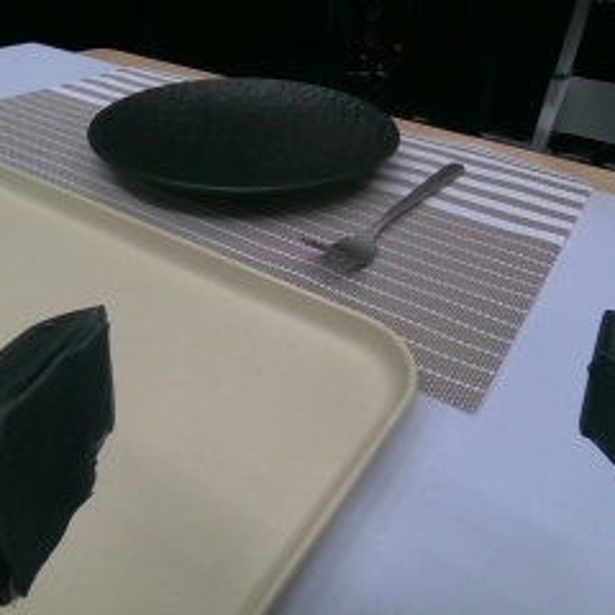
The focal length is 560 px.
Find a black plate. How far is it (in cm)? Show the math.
Location: (213, 134)
Endpoints: (88, 137), (398, 137)
Span in the image = 398 - 88 = 310 px
True span ≈ 20.2 cm
Distance = focal length × true span / span in the image = 560 × 20.2 / 310 = 36.5 cm
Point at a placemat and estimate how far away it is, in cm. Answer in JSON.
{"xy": [452, 280], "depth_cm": 28.2}
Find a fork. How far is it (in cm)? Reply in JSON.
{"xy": [354, 249], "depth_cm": 29.5}
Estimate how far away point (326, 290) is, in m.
0.269
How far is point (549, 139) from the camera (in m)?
1.589
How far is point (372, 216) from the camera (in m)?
0.329
